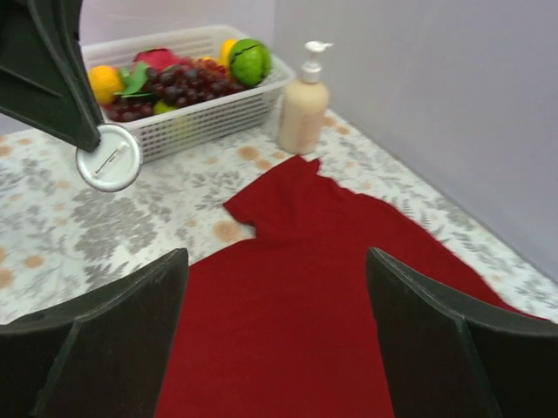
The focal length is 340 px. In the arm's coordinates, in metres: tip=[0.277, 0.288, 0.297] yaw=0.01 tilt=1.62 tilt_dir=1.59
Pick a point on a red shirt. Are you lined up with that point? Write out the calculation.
Red shirt: pixel (275, 340)
Where the gripper would land if it went straight down: (248, 413)
Gap right in the image ≈ 0.028 m
Gap up in the image ≈ 0.079 m
Image right, in the arm's axes = (cos(yaw), sin(yaw)) = (cos(0.01), sin(0.01)) = (1.000, 0.010)
Image up, in the arm's axes = (-sin(yaw), cos(yaw)) = (-0.010, 1.000)
Move = gap right × image right + gap up × image up = 0.028 × (1.000, 0.010) + 0.079 × (-0.010, 1.000) = (0.027, 0.079) m
Target = tip + move = (0.277, 0.288) + (0.027, 0.079) = (0.304, 0.367) m
Distance to move = √(0.027² + 0.079²) = 0.083 m
Lined up (within 0.02 m)? 0.083 ≥ 0.02, so no
